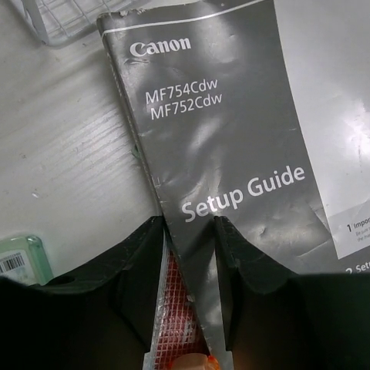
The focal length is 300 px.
| lateral correction for the green bottle at (12,261) | left |
